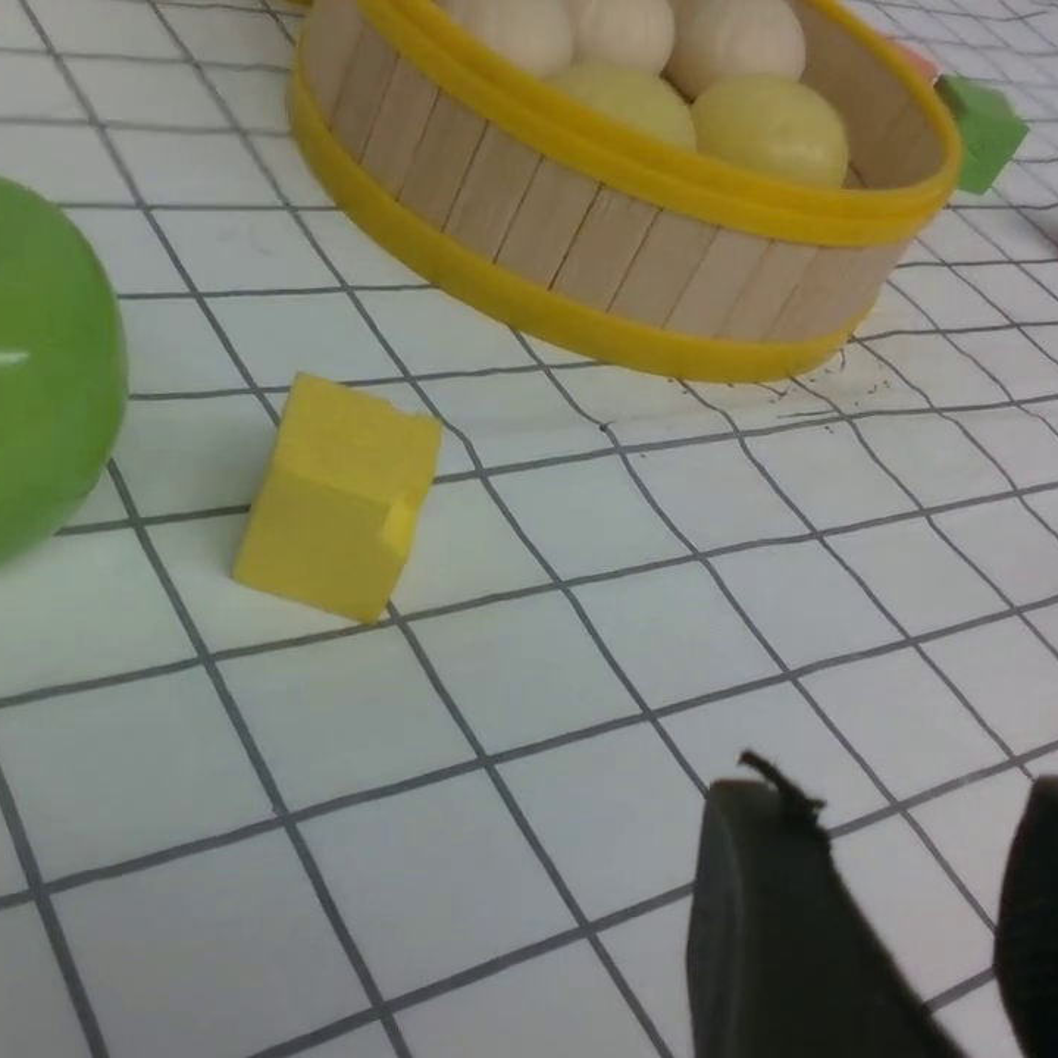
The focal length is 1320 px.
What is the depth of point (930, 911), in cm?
28.4
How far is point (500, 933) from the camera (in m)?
0.245
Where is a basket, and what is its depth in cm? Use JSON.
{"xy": [614, 250], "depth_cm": 36.7}
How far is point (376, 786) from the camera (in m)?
0.259
